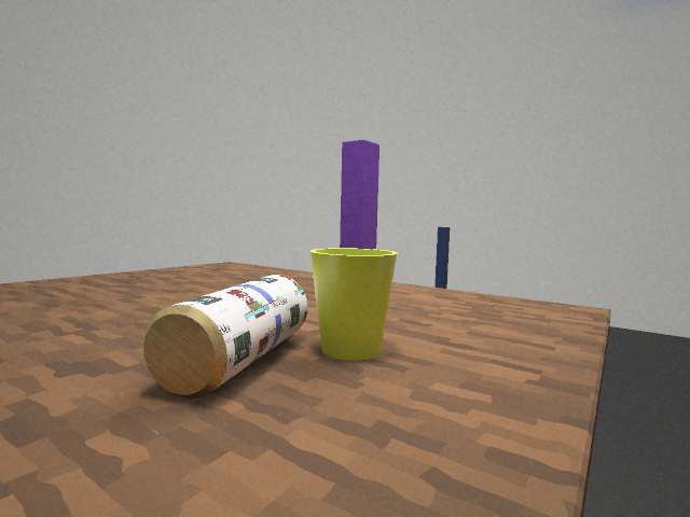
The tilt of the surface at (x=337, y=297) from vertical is 7 deg.
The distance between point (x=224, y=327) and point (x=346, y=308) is 9.1 centimeters.
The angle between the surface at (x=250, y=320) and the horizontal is 63 deg.
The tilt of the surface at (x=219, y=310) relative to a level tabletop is 34 deg.
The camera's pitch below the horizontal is 6 deg.
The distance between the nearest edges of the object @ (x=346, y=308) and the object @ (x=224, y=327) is 1.5 centimeters.
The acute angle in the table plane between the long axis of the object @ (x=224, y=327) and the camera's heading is 15 deg.
